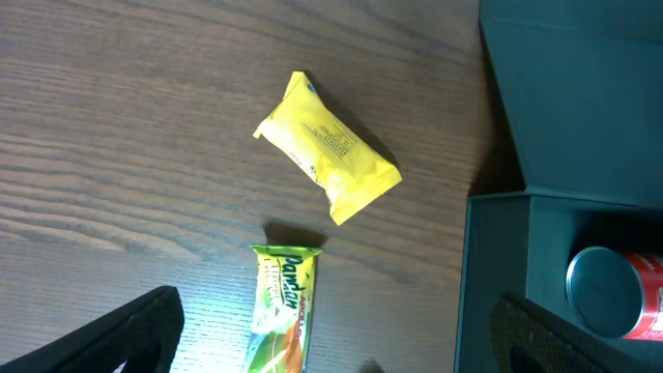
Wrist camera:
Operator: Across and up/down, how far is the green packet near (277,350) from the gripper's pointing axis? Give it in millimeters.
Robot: Left: 42 mm, down: 149 mm.
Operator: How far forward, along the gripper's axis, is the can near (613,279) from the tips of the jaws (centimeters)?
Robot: 12.1 cm.
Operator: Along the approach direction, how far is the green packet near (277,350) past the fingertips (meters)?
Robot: 0.101 m.
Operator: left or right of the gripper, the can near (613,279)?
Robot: Right.
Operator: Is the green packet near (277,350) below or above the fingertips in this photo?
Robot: Below.
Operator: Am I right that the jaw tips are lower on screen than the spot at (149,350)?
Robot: No.
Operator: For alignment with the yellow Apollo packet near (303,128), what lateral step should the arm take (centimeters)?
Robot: Left: 2.3 cm.
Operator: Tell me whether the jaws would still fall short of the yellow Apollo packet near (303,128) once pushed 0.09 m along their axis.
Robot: Yes.
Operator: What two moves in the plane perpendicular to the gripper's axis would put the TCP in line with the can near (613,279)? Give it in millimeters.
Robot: Right: 207 mm, down: 97 mm.
